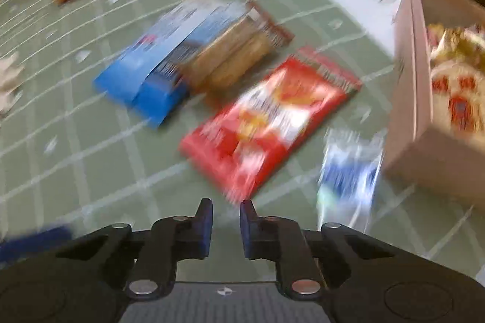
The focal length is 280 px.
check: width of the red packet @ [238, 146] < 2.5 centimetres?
No.
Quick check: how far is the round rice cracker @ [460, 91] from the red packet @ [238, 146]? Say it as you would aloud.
Eighteen centimetres.
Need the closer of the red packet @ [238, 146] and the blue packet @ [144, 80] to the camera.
The red packet.
